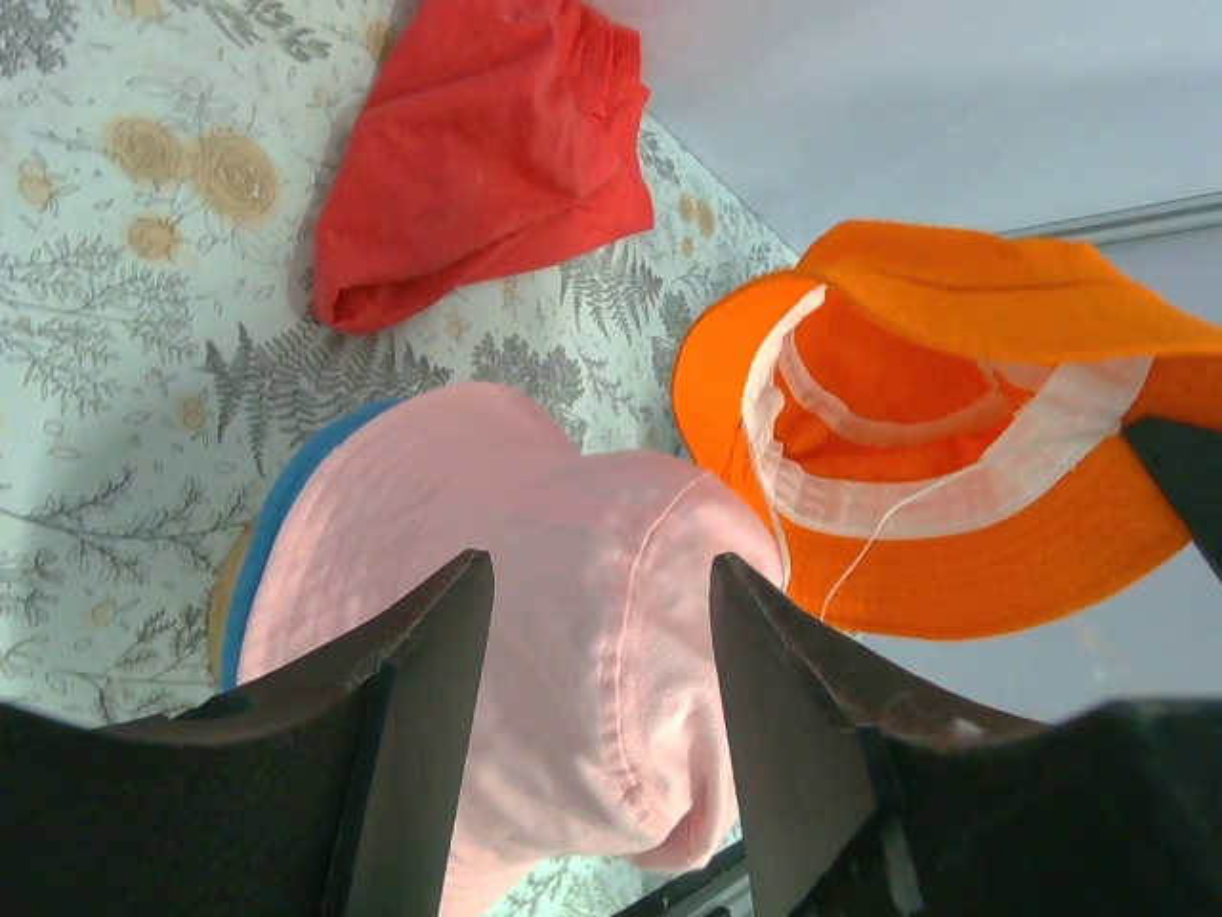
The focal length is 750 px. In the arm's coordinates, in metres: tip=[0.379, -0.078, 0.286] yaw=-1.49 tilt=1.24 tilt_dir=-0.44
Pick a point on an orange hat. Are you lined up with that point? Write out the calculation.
Orange hat: pixel (913, 400)
Spot straight below the gripper: (62, 545)
Error right in the picture ≈ 0.251 m
Error up in the picture ≈ 0.070 m
Picture right, in the arm's axes = (cos(yaw), sin(yaw)) = (cos(-1.49), sin(-1.49)) = (0.081, -0.997)
Picture up, in the arm's axes = (-sin(yaw), cos(yaw)) = (0.997, 0.081)
Move = error right × picture right + error up × picture up = 0.251 × (0.081, -0.997) + 0.070 × (0.997, 0.081) = (0.090, -0.245) m
New position = tip + move = (0.379, -0.078) + (0.090, -0.245) = (0.469, -0.323) m
Length of the move = √(0.090² + (-0.245)²) = 0.261 m
Lined up (within 0.02 m)? 0.261 ≥ 0.02, so no
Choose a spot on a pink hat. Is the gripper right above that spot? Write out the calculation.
Pink hat: pixel (600, 755)
Spot straight below the gripper: (62, 545)
Error right in the picture ≈ 0.066 m
Error up in the picture ≈ -0.062 m
Picture right, in the arm's axes = (cos(yaw), sin(yaw)) = (cos(-1.49), sin(-1.49)) = (0.081, -0.997)
Picture up, in the arm's axes = (-sin(yaw), cos(yaw)) = (0.997, 0.081)
Move = error right × picture right + error up × picture up = 0.066 × (0.081, -0.997) + (-0.062) × (0.997, 0.081) = (-0.056, -0.071) m
New position = tip + move = (0.379, -0.078) + (-0.056, -0.071) = (0.323, -0.149) m
Length of the move = √((-0.056)² + (-0.071)²) = 0.090 m
Lined up (within 0.02 m)? 0.090 ≥ 0.02, so no
